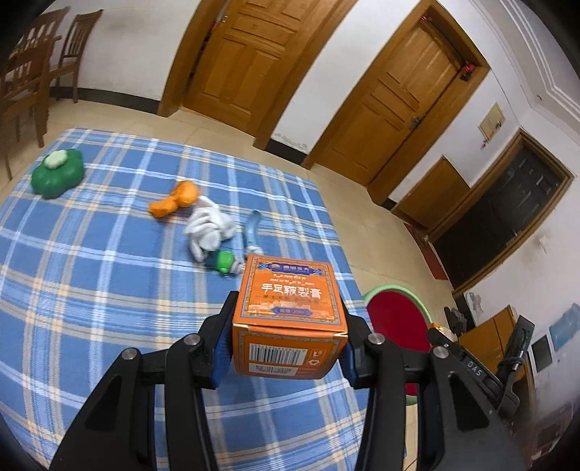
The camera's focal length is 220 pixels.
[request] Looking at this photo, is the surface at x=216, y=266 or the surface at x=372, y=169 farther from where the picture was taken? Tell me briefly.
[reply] The surface at x=372, y=169 lies farther out.
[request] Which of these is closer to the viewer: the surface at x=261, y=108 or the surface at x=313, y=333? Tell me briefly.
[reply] The surface at x=313, y=333 is nearer the lens.
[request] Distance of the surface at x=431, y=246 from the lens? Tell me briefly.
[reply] It's 2.43 m away.
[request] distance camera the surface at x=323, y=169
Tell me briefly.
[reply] 2.09 m, roughly.
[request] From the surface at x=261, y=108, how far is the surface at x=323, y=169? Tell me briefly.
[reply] roughly 0.83 m
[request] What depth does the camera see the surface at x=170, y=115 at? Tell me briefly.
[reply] 1.48 m.
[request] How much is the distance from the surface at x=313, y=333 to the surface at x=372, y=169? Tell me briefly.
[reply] ~2.44 m
